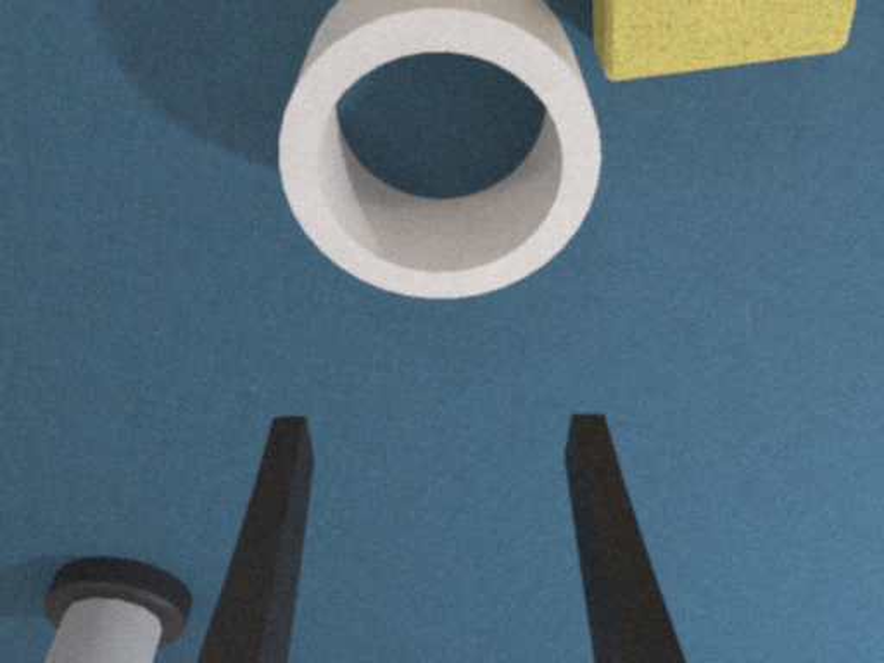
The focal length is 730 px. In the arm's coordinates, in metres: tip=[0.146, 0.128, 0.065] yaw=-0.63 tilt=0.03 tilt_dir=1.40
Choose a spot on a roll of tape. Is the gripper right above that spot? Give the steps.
Roll of tape: pixel (439, 228)
Going straight down, the gripper lands at: (443, 88)
Gap right in the picture ≈ -0.002 m
Gap up in the picture ≈ -0.045 m
Picture right, in the arm's axes = (cos(yaw), sin(yaw)) = (cos(-0.63), sin(-0.63)) = (0.808, -0.589)
Picture up, in the arm's axes = (-sin(yaw), cos(yaw)) = (0.589, 0.808)
Move = gap right × picture right + gap up × picture up = -0.002 × (0.808, -0.589) + (-0.045) × (0.589, 0.808) = (-0.028, -0.035) m
Goal = tip + move = (0.146, 0.128) + (-0.028, -0.035) = (0.118, 0.093) m
Distance to move = √((-0.028)² + (-0.035)²) = 0.045 m
Lined up (within 0.02 m)? 0.045 ≥ 0.02, so no
